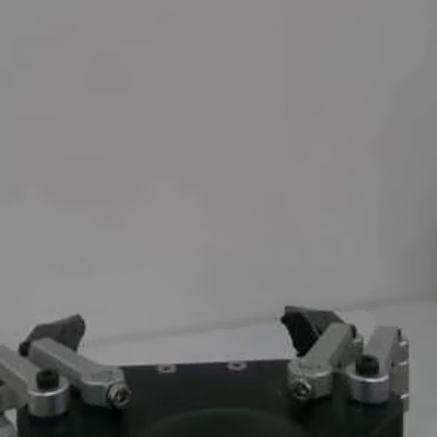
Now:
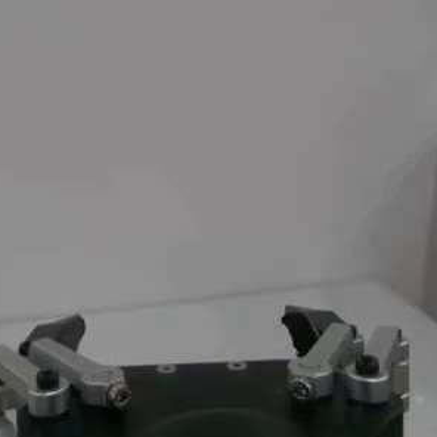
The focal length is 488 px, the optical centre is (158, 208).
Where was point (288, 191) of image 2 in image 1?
[336, 207]
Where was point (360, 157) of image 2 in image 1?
[415, 168]
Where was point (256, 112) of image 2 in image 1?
[298, 125]
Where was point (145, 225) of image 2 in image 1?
[182, 248]
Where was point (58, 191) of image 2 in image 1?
[90, 215]
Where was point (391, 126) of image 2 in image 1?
out of view
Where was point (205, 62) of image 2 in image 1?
[242, 74]
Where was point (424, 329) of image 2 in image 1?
out of view
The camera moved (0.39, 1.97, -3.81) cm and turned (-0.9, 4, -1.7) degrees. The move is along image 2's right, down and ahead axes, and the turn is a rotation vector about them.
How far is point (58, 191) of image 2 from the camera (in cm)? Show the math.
Same point in image 1: (90, 215)
Lens distortion: small
Corrected for the turn = (90, 215) rotated by (0.9, -4, 1.7) degrees = (55, 205)
Disparity in y = 205 − 191 = 14 px
Pixels from centre = 205 − 208 = -3 px
Depth = (focal length × move down − pixels from centre × move ahead) ÷ disparity = (488 × 1.97 − (-3) × (-3.81)) ÷ 14 = (961.36 − 11.43) ÷ 14 = 949.93 ÷ 14 = 67.9 cm
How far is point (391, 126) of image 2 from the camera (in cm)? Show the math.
Same point in image 1: out of view, so can't triangulate
Estimated depth ≈ 68.5 cm
